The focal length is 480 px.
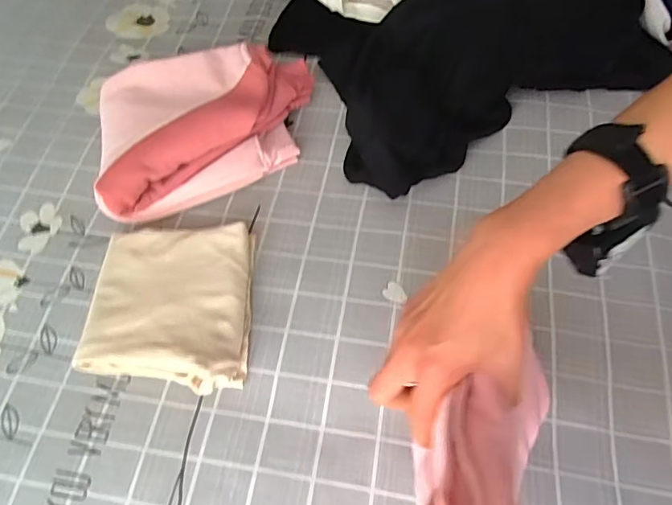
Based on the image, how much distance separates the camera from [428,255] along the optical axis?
1.897 feet

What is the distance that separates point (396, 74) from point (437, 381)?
1.567 feet

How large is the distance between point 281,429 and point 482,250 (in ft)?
0.99

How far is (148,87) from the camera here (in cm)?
62.7

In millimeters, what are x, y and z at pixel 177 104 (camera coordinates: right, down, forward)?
(-201, -188, 608)

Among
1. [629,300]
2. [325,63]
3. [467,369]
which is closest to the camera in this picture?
[467,369]

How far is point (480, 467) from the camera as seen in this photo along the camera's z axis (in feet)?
0.84

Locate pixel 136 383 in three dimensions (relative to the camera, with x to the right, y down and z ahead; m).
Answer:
(-0.217, 0.143, 0.522)

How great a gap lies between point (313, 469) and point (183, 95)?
47.3 centimetres

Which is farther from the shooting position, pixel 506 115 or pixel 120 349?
pixel 506 115

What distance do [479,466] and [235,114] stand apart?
0.49 meters

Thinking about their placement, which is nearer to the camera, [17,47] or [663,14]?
[663,14]

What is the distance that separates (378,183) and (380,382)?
0.31 m

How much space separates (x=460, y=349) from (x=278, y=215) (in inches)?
14.27

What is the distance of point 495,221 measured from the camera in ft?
1.04

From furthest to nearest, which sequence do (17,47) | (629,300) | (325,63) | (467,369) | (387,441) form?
(17,47) → (325,63) → (629,300) → (387,441) → (467,369)

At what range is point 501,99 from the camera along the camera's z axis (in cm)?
65.5

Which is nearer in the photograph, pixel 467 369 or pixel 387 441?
pixel 467 369

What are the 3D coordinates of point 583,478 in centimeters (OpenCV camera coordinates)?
(23.7, 21.7, 46.1)

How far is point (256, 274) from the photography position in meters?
0.57

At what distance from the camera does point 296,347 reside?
53.1 cm

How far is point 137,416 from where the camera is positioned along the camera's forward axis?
19.84 inches

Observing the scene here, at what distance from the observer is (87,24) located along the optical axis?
2.653 feet
